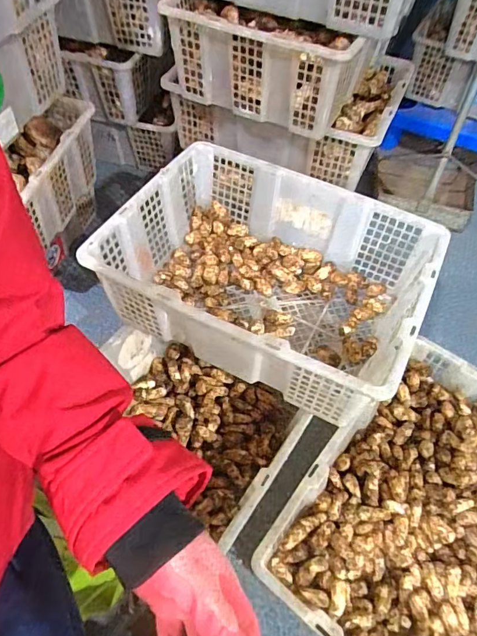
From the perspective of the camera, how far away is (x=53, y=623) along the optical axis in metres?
0.297

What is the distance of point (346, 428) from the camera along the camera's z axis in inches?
26.32

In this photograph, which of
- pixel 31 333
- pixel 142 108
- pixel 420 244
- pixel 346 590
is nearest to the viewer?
pixel 31 333

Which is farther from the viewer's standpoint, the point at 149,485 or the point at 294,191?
the point at 294,191

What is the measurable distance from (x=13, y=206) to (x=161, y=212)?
1.749 feet

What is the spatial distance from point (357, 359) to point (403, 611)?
360 millimetres

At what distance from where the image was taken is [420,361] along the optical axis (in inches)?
30.88

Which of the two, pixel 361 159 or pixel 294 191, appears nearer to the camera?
pixel 294 191

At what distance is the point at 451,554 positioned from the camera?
64.0 cm

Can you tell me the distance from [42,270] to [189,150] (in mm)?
583

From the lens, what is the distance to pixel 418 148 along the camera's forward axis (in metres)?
1.297

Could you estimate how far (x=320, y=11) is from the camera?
0.755 meters

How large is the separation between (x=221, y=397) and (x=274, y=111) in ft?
1.783

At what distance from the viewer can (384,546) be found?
2.124 feet

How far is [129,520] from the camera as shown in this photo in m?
0.293

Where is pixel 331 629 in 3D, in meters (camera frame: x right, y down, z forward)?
(0.111, 0.374, 0.525)

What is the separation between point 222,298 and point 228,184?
23.2 cm

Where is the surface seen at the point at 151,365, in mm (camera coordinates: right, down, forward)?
(-171, 93, 868)

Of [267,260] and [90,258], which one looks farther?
[267,260]

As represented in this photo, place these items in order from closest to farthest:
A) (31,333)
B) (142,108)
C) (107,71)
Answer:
(31,333)
(107,71)
(142,108)

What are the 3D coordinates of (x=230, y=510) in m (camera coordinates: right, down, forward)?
(-0.013, 0.315, 0.719)

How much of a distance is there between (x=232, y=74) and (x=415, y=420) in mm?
692

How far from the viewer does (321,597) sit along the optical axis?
590 millimetres
